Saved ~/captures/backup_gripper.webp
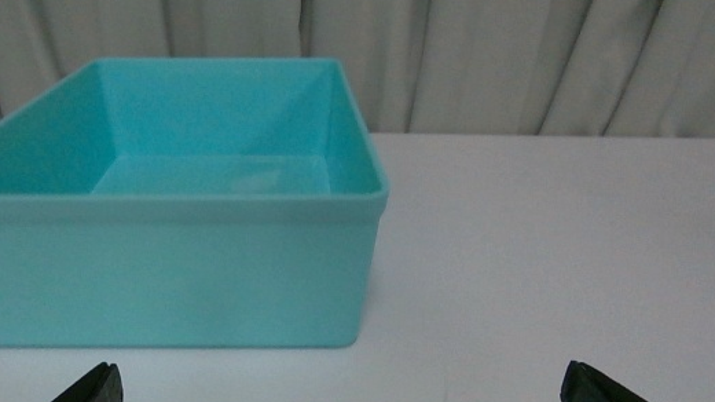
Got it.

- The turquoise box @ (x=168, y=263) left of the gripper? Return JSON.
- {"estimate": true}
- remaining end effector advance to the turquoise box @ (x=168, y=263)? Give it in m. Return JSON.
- {"estimate_m": 0.17}
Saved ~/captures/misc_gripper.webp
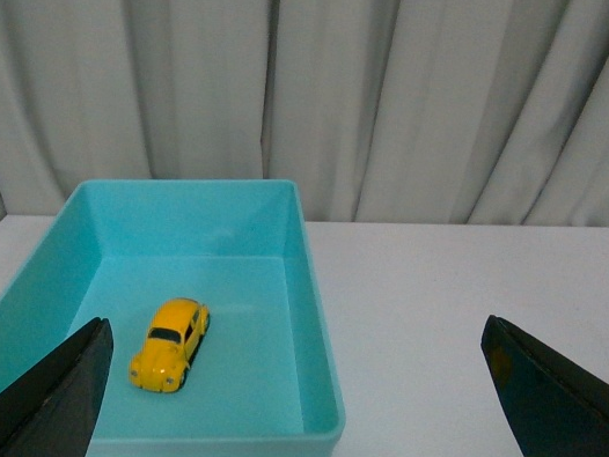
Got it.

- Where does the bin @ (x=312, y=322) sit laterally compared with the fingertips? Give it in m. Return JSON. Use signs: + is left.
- {"left_m": -0.04}
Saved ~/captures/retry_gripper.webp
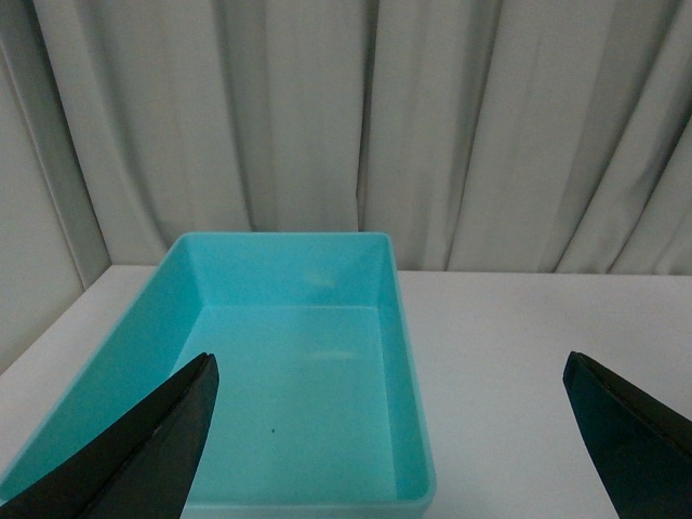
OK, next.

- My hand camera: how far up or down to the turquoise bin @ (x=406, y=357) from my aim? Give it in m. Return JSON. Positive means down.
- {"down_m": 0.15}
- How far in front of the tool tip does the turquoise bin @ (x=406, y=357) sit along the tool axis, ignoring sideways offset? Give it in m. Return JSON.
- {"estimate_m": 0.16}
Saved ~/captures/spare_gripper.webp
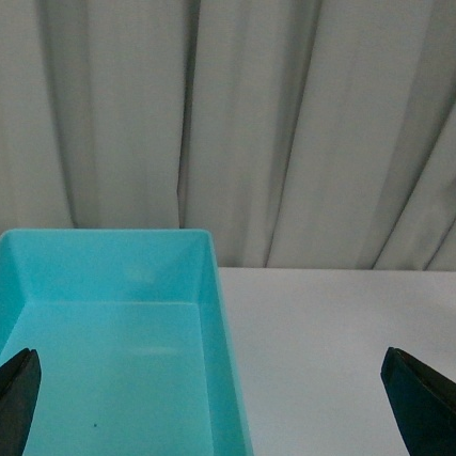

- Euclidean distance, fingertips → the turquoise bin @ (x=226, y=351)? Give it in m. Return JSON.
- {"estimate_m": 0.22}
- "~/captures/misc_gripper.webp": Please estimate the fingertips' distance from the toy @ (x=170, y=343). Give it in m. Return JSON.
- {"estimate_m": 0.29}
